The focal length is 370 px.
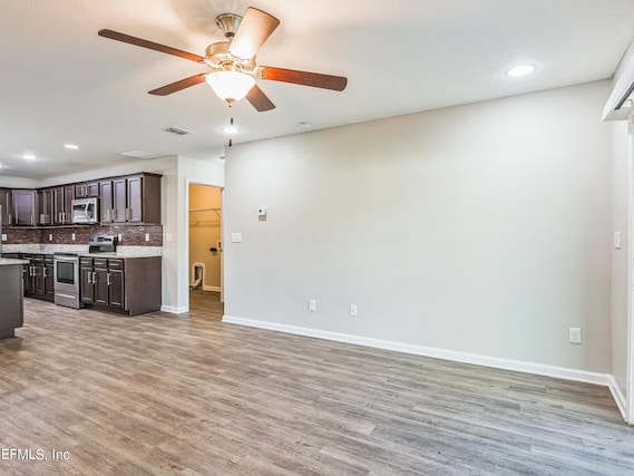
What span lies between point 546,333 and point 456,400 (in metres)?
1.11

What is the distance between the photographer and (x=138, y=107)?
348 cm

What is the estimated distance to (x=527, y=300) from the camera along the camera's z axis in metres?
3.32

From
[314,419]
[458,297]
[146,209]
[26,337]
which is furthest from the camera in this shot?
[146,209]

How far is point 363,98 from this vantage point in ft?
11.1

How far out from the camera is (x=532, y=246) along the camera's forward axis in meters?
3.30

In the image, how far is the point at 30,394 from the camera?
2765mm

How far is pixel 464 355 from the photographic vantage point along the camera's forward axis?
3.58m

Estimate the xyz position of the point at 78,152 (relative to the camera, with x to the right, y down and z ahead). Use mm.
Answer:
(-3429, -1232, 5260)

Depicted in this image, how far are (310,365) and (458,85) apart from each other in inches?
108

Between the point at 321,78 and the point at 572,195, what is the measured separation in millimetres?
2373

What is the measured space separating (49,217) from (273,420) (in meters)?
6.78

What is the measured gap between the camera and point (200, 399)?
2725 millimetres

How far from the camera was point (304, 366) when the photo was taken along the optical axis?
11.3ft

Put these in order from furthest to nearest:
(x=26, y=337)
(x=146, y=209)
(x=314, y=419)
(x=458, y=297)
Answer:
(x=146, y=209), (x=26, y=337), (x=458, y=297), (x=314, y=419)

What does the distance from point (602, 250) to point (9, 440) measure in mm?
4328

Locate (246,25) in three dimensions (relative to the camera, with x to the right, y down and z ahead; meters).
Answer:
(-0.33, -1.00, 1.74)

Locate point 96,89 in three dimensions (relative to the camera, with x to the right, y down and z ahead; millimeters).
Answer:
(-1811, -1215, 3008)

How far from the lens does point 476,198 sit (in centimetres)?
351

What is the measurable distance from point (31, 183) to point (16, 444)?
7.29m

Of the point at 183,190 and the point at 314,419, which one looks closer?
the point at 314,419

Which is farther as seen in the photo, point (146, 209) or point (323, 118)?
point (146, 209)

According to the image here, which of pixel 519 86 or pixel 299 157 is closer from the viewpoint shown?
pixel 519 86
